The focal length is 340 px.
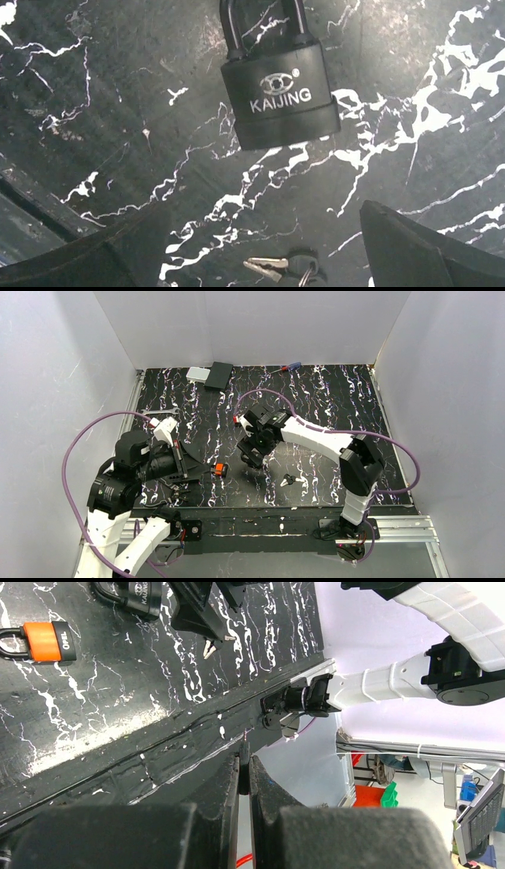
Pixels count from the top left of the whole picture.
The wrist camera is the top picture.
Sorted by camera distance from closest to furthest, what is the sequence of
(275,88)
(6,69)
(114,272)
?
1. (114,272)
2. (275,88)
3. (6,69)

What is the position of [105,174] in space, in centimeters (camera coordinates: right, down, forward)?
(-10.2, 2.1, 24.3)

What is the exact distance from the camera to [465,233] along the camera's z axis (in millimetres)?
230

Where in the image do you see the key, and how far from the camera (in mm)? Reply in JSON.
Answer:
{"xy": [290, 268], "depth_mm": 257}

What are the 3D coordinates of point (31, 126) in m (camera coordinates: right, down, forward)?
(-0.146, -0.011, 0.232)

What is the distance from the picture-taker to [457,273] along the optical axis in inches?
2.75

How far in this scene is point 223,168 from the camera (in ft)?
0.751

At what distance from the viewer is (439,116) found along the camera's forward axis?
0.195 m

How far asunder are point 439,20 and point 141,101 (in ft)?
0.569

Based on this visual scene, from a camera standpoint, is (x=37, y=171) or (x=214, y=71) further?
(x=37, y=171)

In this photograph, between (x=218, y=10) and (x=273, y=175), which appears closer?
(x=218, y=10)

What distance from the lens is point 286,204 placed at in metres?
0.236

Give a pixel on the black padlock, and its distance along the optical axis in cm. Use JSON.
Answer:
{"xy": [278, 88], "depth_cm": 17.2}

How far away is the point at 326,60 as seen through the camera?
0.189m

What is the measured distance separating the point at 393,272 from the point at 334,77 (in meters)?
0.117

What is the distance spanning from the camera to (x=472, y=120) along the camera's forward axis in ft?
0.635

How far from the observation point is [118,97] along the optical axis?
215 mm

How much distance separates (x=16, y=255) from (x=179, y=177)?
17.8cm

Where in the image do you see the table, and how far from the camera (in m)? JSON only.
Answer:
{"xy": [488, 65], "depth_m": 0.179}
